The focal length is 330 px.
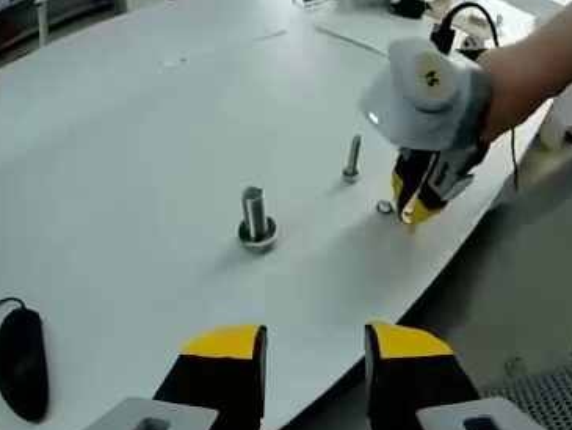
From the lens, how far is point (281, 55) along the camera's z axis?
0.600 metres

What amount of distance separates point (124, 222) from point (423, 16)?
3.407ft

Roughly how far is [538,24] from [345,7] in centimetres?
105.6

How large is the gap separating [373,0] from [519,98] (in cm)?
92.2

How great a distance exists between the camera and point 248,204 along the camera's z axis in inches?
10.81

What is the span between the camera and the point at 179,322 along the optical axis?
0.269 m

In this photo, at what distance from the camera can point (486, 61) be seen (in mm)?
187

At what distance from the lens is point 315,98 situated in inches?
19.45

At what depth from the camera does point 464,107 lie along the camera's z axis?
0.596 ft

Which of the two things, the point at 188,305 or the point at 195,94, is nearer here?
the point at 188,305

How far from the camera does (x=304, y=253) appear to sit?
315 mm

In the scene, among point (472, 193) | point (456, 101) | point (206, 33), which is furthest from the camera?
point (206, 33)

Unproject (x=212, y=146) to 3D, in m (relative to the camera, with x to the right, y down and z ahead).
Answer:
(-0.096, -0.087, 0.416)

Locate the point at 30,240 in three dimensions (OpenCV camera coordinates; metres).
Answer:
(-0.311, 0.041, 0.314)

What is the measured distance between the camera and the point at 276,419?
0.717ft

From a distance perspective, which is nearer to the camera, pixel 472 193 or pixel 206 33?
pixel 472 193

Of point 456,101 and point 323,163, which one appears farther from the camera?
point 323,163

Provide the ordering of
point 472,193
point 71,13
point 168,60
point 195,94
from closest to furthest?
1. point 472,193
2. point 195,94
3. point 168,60
4. point 71,13

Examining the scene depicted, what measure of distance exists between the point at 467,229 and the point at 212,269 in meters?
0.272

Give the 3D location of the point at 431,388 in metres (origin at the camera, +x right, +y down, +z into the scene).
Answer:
(0.036, 0.045, 0.071)

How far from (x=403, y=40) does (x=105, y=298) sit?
1.066 feet

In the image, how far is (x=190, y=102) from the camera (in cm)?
48.7

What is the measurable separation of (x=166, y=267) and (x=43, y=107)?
49.6cm
